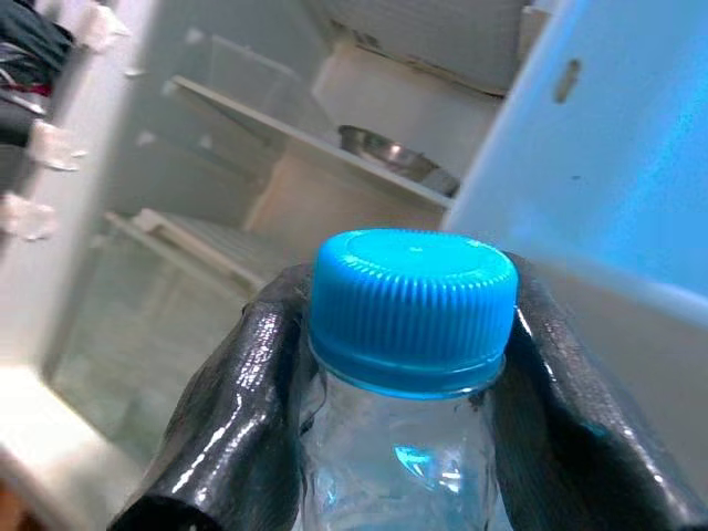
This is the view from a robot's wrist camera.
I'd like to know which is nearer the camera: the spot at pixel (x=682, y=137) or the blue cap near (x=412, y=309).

The blue cap near (x=412, y=309)

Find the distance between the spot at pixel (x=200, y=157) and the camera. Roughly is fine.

60 cm

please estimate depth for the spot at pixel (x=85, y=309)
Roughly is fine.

52 cm

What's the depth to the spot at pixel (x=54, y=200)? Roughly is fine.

46 cm

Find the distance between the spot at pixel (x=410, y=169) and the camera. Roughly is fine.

44 cm

